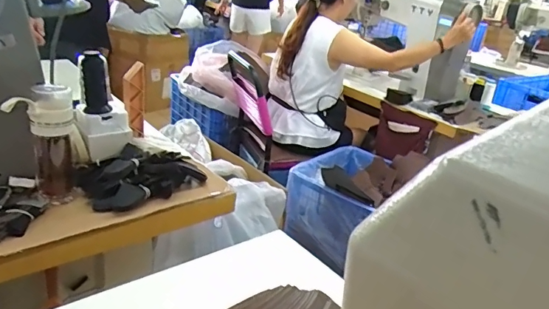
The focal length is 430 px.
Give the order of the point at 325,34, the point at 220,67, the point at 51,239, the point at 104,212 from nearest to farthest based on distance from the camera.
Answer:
the point at 51,239
the point at 104,212
the point at 325,34
the point at 220,67

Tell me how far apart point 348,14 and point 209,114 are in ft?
2.52

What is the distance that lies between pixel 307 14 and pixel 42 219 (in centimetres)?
122.3

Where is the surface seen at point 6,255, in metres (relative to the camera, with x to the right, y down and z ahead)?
(-0.390, 0.147, 0.632)

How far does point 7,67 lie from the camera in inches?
27.86

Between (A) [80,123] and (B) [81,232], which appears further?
(A) [80,123]

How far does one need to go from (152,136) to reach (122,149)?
9.6cm

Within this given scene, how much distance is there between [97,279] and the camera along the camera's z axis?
2.849ft

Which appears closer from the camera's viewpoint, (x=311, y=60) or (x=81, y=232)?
(x=81, y=232)

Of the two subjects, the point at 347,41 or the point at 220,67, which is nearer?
the point at 347,41

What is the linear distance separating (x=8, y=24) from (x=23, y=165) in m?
0.26

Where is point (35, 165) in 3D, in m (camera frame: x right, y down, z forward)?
(-0.437, 0.021, 0.795)

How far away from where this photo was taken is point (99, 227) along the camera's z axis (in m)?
0.71

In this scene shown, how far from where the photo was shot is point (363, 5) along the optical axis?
1.81 m

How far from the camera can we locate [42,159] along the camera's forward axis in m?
0.78

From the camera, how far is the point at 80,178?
0.80 meters

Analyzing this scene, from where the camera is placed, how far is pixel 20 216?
67.6 cm

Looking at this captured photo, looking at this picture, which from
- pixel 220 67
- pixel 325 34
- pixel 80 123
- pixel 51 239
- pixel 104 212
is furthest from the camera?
pixel 220 67

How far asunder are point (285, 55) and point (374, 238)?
5.342ft

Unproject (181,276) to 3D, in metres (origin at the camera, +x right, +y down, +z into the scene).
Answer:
(-0.138, 0.182, 0.649)

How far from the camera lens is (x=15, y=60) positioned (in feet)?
2.33

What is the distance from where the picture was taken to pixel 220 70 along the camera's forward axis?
1999 millimetres

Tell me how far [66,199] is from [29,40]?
272mm
